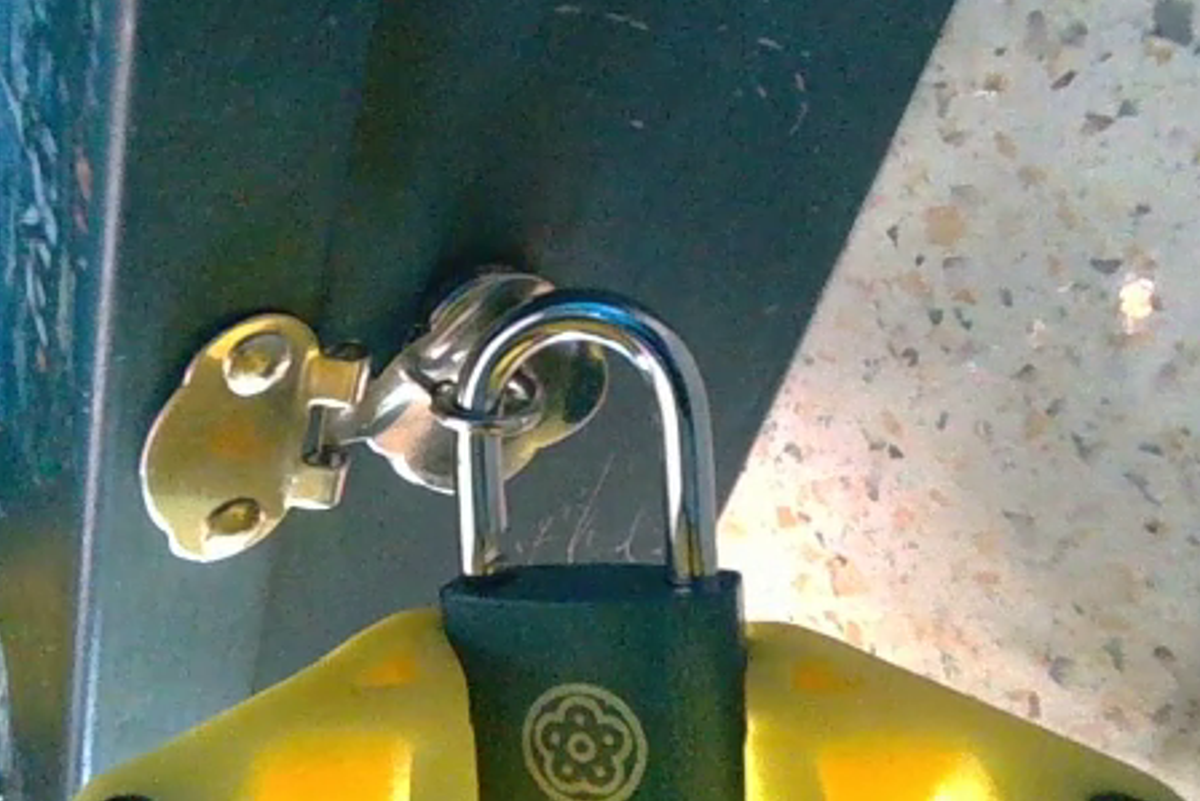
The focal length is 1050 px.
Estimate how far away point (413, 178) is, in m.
0.080
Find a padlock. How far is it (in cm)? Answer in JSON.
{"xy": [606, 668], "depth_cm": 8.2}
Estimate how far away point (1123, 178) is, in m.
0.088
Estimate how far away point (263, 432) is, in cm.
8.8
